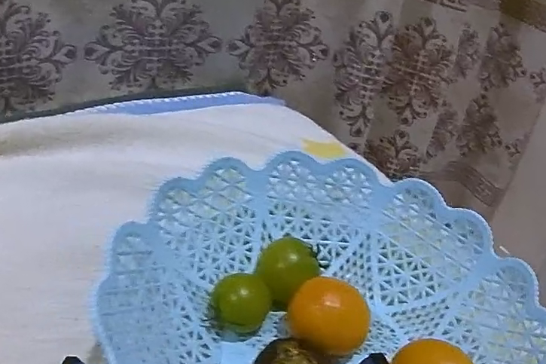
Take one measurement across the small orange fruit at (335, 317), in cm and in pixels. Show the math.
Physical span ≈ 4.0 cm
Edge pixels: (293, 295), (367, 334)
Span in pixels = √((367 − 293)² + (334 − 295)²) = 84 px
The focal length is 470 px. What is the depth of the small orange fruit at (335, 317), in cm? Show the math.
Depth = focal length × physical span ÷ span in pixels = 470 × 4.0 ÷ 84 = 22.4 cm
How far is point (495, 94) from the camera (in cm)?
78.4
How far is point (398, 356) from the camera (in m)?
0.200
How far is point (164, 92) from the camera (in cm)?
49.1
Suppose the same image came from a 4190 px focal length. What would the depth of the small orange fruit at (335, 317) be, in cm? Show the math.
Depth = focal length × physical span ÷ span in pixels = 4190 × 4.0 ÷ 84 = 199.5 cm
